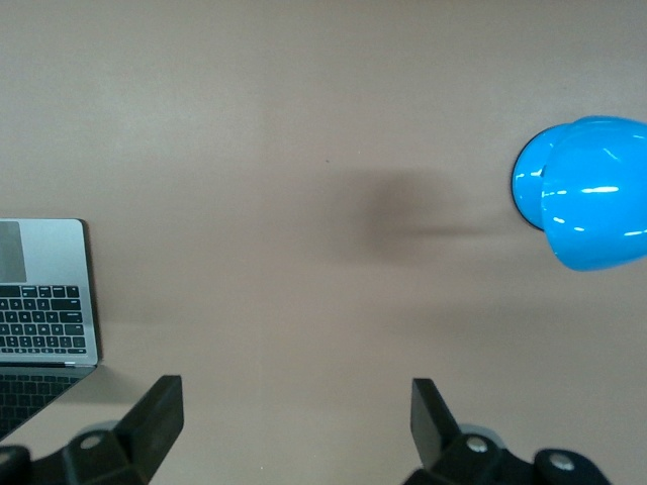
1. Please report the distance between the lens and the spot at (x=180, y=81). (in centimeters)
49 cm.
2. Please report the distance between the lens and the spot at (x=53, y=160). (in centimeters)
51 cm.
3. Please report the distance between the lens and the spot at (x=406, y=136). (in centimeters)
50 cm.
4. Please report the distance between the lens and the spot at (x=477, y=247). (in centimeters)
52 cm.
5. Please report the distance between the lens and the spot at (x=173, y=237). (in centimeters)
53 cm.
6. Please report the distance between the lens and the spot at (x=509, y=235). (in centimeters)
52 cm.
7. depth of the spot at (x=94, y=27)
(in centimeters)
48 cm.
